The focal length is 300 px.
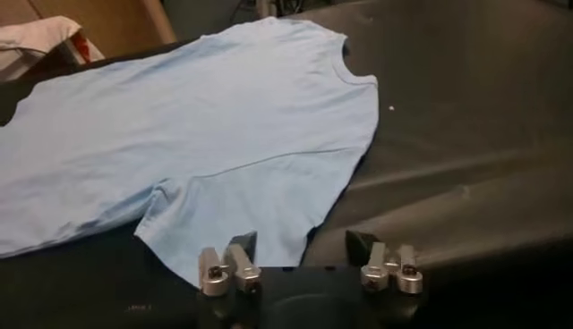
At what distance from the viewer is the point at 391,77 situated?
1.237 feet

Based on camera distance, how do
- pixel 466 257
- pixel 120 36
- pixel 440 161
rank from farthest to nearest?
pixel 120 36 > pixel 440 161 > pixel 466 257

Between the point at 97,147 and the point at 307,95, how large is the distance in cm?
28.3

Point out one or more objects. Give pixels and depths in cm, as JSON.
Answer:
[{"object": "shirt", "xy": [197, 134], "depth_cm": 36.5}]

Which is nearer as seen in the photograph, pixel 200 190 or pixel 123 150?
pixel 200 190

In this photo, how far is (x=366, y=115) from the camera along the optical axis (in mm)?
326

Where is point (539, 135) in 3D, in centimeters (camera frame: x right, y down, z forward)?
(22.9, -3.2, 26.6)

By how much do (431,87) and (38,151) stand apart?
0.523 metres

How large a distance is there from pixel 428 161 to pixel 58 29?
1293 mm

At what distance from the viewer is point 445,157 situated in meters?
0.269

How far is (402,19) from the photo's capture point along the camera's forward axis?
491 mm

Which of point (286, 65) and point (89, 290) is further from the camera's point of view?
point (286, 65)

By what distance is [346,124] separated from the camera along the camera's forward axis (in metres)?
0.322

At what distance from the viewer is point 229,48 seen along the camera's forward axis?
0.534 meters

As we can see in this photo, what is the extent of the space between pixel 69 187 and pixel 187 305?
0.735 ft

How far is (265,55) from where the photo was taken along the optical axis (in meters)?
0.487

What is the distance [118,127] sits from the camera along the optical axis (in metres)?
0.412

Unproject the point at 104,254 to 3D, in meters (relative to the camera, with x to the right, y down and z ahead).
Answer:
(-0.168, 0.077, 0.266)
